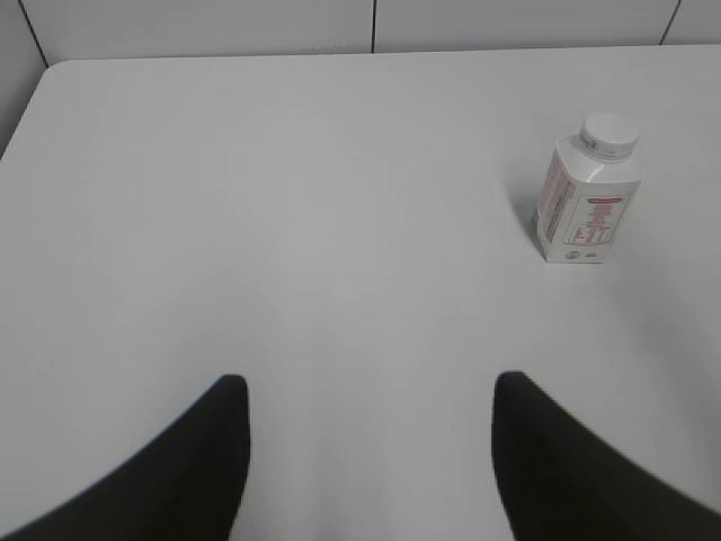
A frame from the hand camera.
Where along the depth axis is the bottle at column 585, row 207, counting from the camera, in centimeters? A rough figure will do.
40 cm
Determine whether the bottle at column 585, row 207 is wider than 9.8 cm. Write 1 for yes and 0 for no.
0
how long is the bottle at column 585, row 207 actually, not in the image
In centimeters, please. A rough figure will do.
12 cm
